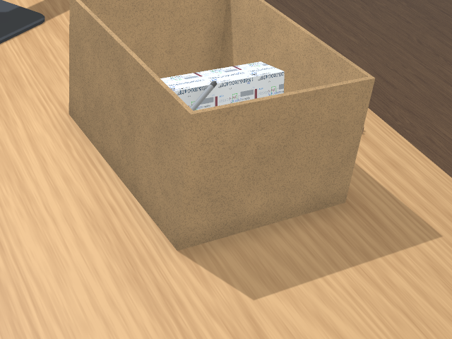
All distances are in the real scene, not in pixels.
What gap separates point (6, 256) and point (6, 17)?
756mm

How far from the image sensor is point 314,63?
4.101 ft

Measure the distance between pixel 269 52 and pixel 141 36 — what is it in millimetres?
222

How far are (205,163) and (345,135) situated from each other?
0.775 ft

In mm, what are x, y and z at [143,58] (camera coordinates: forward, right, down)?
(1406, -144, -194)

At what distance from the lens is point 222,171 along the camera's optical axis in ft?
3.56

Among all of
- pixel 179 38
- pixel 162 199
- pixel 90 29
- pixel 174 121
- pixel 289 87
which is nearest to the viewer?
pixel 174 121

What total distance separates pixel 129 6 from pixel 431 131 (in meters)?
2.24

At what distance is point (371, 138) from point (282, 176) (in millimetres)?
344

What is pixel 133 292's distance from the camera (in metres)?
1.04

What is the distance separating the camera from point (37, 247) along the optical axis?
1.10 m

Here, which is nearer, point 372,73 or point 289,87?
point 289,87

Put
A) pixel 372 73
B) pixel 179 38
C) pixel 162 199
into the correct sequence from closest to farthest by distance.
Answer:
pixel 162 199, pixel 179 38, pixel 372 73

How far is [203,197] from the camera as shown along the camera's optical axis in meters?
1.09

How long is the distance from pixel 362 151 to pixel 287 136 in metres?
0.33

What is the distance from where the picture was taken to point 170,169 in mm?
1087

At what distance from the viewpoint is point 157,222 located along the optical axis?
3.809 feet

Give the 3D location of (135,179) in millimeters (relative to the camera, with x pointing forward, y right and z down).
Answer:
(1201, -135, 15)

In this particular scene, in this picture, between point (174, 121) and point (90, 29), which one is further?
point (90, 29)

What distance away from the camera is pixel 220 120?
1034 mm

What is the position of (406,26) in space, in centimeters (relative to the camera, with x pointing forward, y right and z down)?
(425.0, 95.2, -75.4)

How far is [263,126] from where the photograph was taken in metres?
1.08
